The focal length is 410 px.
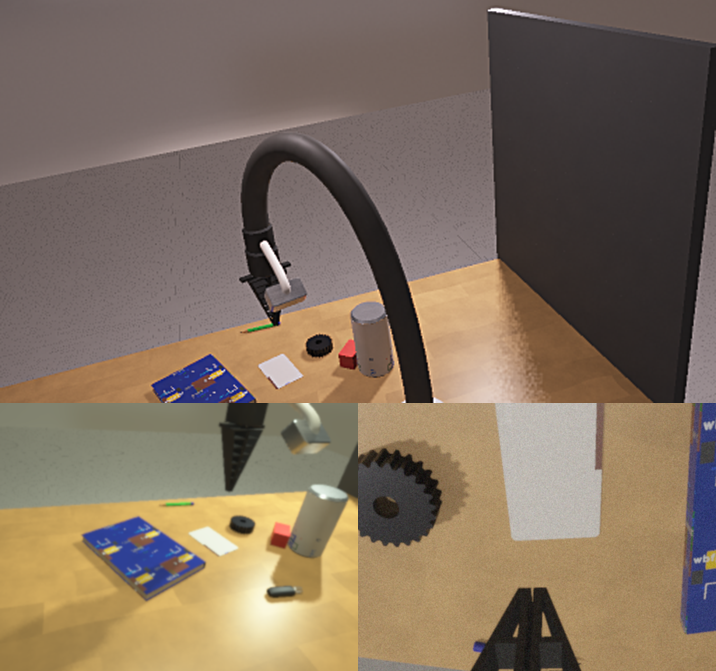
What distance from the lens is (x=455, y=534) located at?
252 millimetres

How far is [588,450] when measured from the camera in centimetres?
21.9

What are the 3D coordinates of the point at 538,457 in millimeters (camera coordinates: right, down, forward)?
(1, -42, 222)

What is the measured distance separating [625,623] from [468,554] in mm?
125

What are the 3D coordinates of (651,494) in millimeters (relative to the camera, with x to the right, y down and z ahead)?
(66, -25, 235)

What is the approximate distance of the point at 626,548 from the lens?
25.7 cm

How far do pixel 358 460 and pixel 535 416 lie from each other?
93 millimetres

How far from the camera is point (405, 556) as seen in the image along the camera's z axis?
26.1cm

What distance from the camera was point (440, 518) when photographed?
245 mm

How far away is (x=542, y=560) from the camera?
0.861ft

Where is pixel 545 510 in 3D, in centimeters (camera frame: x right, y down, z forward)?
(0.5, -1.6, 24.0)

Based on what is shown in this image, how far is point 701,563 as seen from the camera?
246 millimetres

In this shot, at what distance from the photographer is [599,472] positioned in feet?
0.743

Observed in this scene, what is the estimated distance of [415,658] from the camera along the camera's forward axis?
31.8cm
